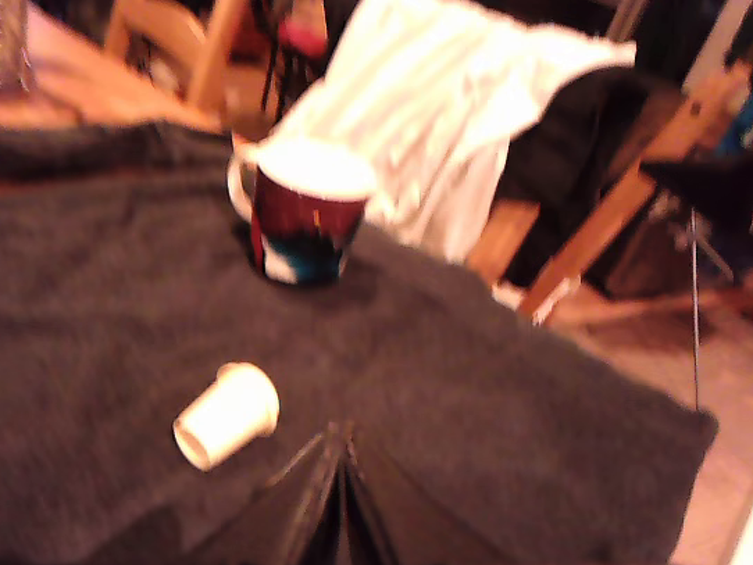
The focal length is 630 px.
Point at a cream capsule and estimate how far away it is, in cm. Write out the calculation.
Pixel: (228, 414)
Edge pixels: (176, 441), (272, 385)
Apparent size = sqrt((272 - 176)^2 + (441 - 385)^2) = 111 px
Physical size ≈ 5.2 cm
Depth = focal length * physical size / apparent size = 630 * 5.2 / 111 = 29.5 cm
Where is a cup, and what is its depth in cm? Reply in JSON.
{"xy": [307, 210], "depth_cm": 40.0}
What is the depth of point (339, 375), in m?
0.366
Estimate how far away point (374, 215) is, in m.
0.751
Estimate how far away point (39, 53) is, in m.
0.729
